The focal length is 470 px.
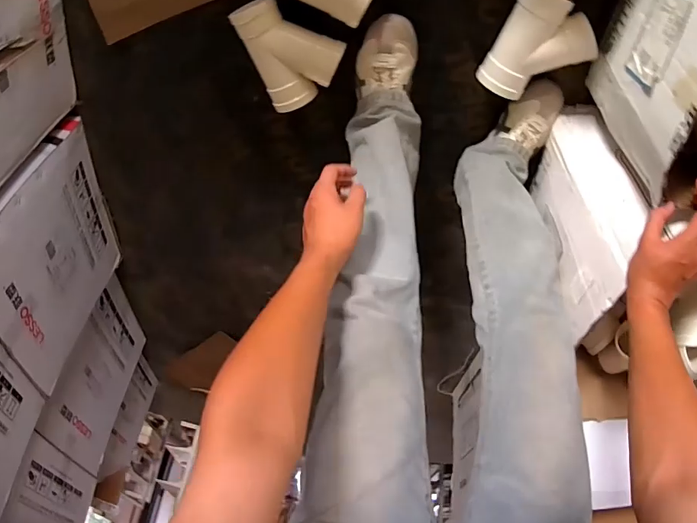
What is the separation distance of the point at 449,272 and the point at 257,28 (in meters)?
0.756

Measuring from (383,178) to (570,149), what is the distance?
31.4cm

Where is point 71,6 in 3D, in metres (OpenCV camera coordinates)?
(-0.575, -0.481, 0.717)

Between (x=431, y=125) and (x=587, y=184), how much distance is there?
35.6 centimetres

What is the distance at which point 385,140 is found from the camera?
67.9 centimetres

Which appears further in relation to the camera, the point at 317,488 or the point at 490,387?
the point at 490,387

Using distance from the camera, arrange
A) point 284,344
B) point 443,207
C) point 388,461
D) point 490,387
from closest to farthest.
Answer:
1. point 284,344
2. point 388,461
3. point 490,387
4. point 443,207

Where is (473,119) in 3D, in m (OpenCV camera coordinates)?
(0.228, -0.259, 0.811)

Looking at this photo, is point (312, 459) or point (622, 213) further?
point (622, 213)

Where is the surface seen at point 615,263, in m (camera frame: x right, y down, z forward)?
(0.327, 0.011, 0.511)

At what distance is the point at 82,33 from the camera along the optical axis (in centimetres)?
75.2

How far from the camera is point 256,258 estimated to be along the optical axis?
1.264 m

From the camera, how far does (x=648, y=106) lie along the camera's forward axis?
44.2 centimetres

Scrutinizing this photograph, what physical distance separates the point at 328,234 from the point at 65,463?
3.480 feet

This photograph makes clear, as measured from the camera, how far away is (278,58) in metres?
0.699

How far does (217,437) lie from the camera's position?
0.321 m

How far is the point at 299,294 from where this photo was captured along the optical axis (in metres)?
0.459

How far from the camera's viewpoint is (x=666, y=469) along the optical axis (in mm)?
294

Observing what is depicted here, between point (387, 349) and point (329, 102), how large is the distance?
52.1 cm

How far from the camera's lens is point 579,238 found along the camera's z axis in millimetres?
598

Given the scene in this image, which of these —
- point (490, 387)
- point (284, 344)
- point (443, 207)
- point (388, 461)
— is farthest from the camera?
point (443, 207)

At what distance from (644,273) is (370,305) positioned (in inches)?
12.21

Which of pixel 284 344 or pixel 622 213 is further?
pixel 622 213
